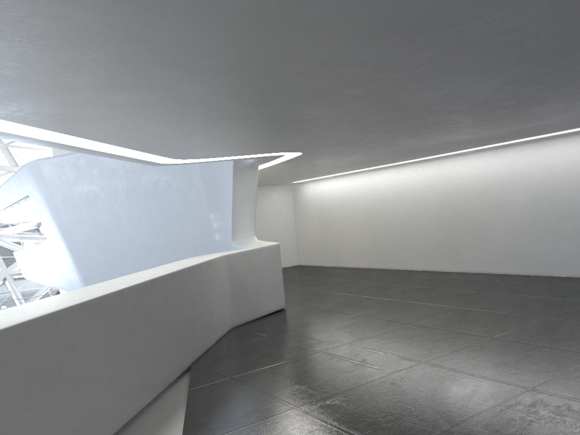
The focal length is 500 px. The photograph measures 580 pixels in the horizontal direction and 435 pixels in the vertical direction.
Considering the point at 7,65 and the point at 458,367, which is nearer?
the point at 7,65

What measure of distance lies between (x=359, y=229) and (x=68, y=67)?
16.8 m

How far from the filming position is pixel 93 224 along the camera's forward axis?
19835 millimetres

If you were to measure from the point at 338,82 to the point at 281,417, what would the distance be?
4.03m

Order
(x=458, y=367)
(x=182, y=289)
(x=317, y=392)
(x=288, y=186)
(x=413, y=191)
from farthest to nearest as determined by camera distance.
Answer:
(x=288, y=186)
(x=413, y=191)
(x=182, y=289)
(x=458, y=367)
(x=317, y=392)

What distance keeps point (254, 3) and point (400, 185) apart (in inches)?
612

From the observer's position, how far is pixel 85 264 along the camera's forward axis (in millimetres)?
20217

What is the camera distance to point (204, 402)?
680 centimetres

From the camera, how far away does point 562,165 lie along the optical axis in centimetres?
1363

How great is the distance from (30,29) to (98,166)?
17168mm

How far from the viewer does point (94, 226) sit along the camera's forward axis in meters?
19.8

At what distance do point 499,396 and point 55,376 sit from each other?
5.04 metres

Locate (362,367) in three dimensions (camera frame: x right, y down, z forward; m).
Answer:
(1.10, 2.29, 7.64)

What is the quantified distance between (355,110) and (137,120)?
3.25 metres

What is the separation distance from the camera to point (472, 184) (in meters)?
15.9

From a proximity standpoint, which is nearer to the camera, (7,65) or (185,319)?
(7,65)

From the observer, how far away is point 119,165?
746 inches

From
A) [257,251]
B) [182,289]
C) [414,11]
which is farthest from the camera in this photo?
[257,251]

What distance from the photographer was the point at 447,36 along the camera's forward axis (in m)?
4.64

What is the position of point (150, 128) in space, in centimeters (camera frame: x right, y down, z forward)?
(-191, -121, 688)

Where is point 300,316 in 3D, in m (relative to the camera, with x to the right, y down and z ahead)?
(0.25, 2.35, 11.92)

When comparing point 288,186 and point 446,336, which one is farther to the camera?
point 288,186

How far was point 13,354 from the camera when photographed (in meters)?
4.54
